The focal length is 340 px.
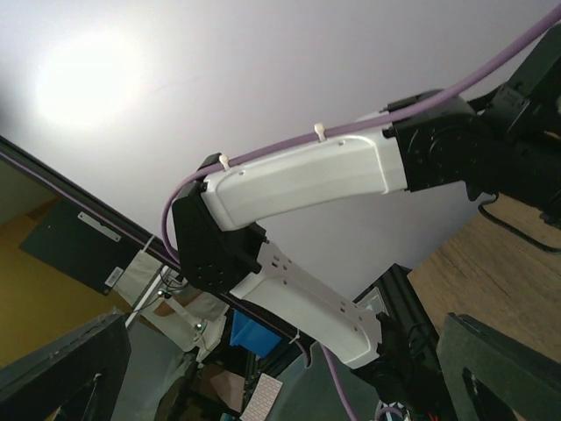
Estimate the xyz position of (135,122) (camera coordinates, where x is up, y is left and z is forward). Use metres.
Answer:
(0.168, 0.274, 0.650)

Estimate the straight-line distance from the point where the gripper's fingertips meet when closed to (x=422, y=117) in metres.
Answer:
0.218

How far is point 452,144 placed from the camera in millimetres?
252

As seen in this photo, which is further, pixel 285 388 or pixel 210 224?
pixel 285 388

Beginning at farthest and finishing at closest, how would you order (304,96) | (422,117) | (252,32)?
(304,96), (252,32), (422,117)

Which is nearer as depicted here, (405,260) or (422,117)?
(422,117)

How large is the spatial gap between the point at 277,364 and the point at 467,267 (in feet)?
1.840

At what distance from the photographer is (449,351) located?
9.8 centimetres

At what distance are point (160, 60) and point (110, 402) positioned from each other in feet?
2.058

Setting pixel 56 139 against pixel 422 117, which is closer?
pixel 422 117

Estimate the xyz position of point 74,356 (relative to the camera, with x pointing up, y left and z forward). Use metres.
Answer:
(-0.033, 0.046, 0.076)

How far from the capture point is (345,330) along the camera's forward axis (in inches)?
15.94

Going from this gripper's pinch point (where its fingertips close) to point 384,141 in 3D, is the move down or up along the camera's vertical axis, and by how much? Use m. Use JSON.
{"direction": "up", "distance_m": 0.088}

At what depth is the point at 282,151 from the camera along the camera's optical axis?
12.55 inches

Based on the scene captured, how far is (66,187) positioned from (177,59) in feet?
1.155

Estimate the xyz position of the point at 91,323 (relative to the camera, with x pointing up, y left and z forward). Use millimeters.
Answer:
(-29, 48, 87)

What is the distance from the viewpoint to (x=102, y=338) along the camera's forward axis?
87 millimetres

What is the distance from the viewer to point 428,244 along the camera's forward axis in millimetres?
743

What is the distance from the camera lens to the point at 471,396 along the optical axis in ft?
0.281

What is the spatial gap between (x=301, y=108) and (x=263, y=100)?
0.071 meters

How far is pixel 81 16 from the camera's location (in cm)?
57.8

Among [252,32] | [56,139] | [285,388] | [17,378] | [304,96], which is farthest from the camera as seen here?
[285,388]

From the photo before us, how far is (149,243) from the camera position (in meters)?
0.732

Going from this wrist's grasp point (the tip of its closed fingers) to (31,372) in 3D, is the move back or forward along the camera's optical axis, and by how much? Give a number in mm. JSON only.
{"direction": "back", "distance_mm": 30}

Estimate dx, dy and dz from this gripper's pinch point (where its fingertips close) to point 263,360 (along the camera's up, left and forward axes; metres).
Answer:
(-0.401, 0.046, 0.892)

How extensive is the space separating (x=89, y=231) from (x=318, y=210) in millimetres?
567

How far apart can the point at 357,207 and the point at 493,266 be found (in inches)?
10.48
